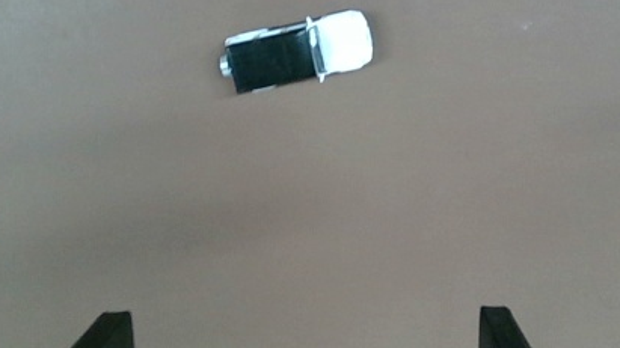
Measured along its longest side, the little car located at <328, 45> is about 5.4 inches.
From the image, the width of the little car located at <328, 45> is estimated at 2.0 inches.
